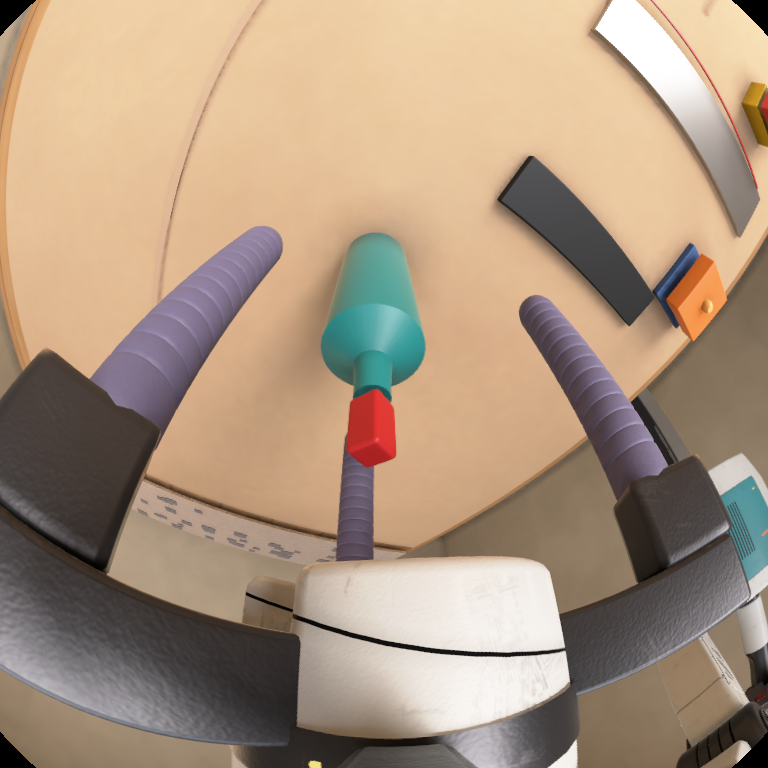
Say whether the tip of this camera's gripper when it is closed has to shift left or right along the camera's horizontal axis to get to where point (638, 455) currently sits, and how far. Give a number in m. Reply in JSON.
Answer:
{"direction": "right", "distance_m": 0.060}

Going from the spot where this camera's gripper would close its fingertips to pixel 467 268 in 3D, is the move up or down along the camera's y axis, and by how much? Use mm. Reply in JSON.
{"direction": "up", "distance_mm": 79}

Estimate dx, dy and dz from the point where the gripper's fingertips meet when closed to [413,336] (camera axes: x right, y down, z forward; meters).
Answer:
(0.012, 0.000, 0.005)

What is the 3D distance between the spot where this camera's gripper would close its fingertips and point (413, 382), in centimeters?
20.7

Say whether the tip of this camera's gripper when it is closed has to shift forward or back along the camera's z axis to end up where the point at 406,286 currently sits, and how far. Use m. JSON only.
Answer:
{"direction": "forward", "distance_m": 0.029}

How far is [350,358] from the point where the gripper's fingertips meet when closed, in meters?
0.02

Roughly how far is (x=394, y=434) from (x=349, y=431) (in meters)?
0.02

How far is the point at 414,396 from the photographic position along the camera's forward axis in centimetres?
35.7

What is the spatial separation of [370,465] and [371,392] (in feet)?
0.09

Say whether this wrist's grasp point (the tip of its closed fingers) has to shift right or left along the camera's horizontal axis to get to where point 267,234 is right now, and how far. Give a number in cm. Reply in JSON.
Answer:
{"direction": "left", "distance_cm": 4.2}

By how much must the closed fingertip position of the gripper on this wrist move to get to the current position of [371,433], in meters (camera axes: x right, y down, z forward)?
(-0.006, 0.038, -0.035)

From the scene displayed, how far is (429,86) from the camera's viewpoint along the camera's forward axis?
0.15m

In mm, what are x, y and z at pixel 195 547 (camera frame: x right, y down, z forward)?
(-1236, 1072, 1593)

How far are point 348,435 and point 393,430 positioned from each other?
0.056 feet

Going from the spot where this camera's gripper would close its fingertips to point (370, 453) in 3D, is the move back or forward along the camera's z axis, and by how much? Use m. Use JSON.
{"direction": "back", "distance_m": 0.033}

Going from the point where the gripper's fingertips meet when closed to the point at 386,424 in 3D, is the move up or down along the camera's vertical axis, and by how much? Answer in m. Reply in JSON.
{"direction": "down", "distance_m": 0.036}

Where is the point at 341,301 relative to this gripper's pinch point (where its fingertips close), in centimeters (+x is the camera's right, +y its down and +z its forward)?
(-2.3, -1.9, 1.0)

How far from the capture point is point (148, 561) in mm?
1341

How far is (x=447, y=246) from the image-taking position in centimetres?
24.1

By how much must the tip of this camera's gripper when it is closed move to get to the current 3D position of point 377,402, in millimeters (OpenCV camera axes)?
(-5, 29, -25)
